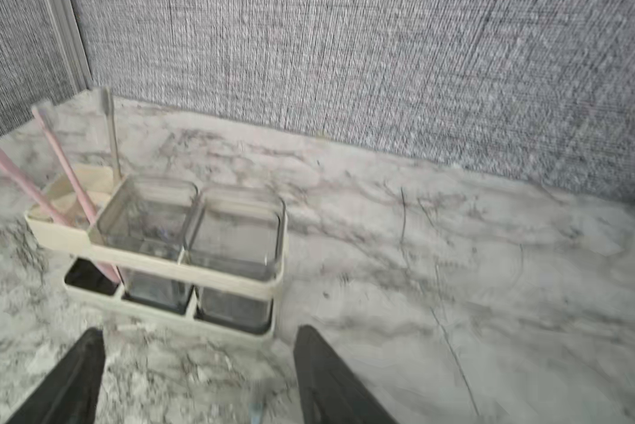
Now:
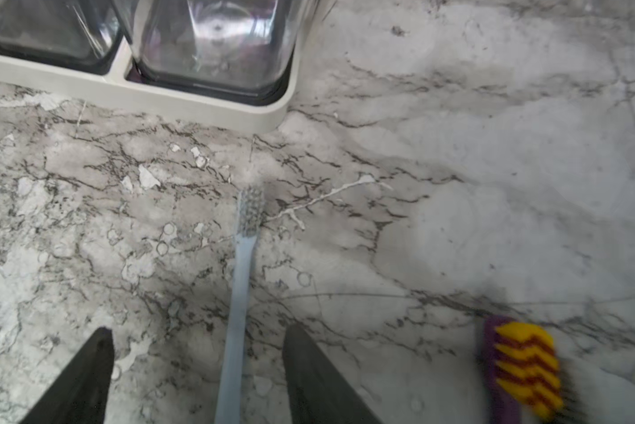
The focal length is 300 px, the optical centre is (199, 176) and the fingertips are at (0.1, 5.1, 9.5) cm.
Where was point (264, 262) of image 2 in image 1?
out of view
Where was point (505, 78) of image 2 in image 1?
[383, 323]
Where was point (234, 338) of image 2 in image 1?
out of view
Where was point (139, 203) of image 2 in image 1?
[198, 390]
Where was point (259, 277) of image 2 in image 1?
out of view
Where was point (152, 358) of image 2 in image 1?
out of view
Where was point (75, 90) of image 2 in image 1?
[163, 321]
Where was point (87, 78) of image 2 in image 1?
[174, 317]
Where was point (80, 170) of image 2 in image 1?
[165, 369]
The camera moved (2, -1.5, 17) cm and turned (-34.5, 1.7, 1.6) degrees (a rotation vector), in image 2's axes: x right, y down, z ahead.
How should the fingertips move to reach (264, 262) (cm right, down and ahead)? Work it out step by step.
In image 1: out of view, so can't triangulate
Estimated depth ≈ 12.5 cm
Right of the camera ≈ 2.7 cm
Down from the camera ≈ 3.3 cm
Offset = (right, down, depth) - fingertips = (2.7, 3.3, 12.5) - (0.1, 5.1, 9.5) = (2.6, -1.8, 3.0) cm
Between the fingers? no
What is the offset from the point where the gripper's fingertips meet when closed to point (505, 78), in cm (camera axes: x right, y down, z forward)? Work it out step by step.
In image 1: (383, 323)
Lens distortion: small
With the camera's turn undone = (383, 323) rotated by (34.5, -1.7, -1.6) degrees = (357, 127)
Shift in x = 357 - 505 = -148 px
Pixels from centre = 357 - 199 = 158 px
Depth = (focal length · move right - pixels from centre · move ahead) / shift = (300 · 2 - 158 · 17) / (-148) = (600 - 2686) / (-148) = -2086 / (-148) = 14.1 cm
Right of the camera ≈ 14.5 cm
Down from the camera ≈ -4.3 cm
Offset = (right, down, depth) - fingertips = (14.5, -4.3, 14.1) - (0.1, 5.1, 9.5) = (14.4, -9.4, 4.6) cm
Between the fingers? no
